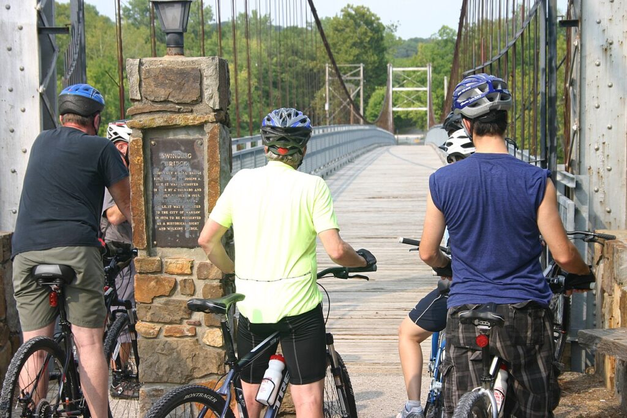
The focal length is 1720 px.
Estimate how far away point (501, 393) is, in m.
5.080
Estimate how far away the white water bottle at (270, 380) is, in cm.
562.2
